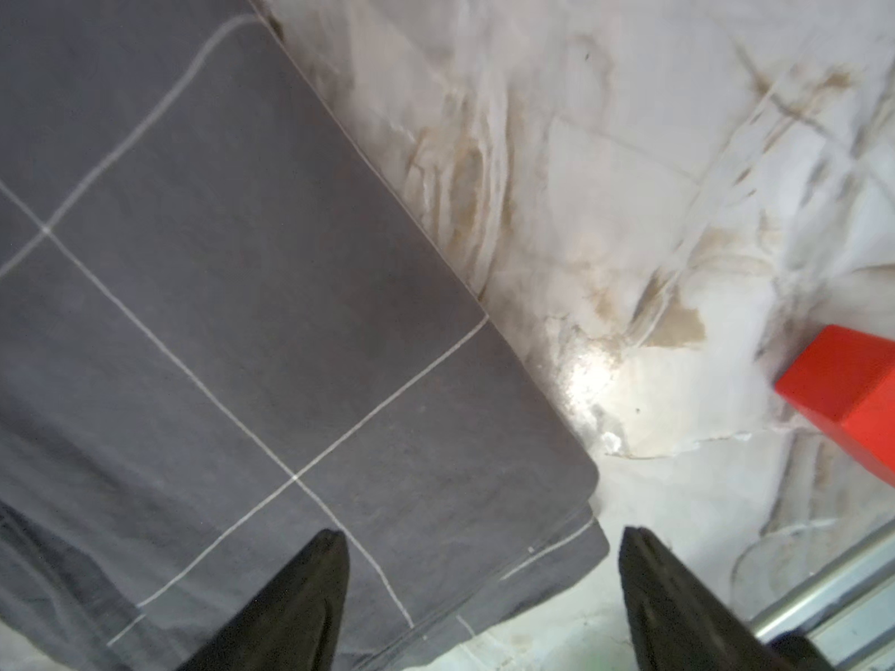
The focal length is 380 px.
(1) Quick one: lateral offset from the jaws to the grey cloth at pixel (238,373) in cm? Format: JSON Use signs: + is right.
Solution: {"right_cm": -8.1}
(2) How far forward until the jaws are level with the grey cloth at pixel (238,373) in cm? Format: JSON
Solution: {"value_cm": 4.0}
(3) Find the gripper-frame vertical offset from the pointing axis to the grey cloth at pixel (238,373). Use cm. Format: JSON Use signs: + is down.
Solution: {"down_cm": -2.3}
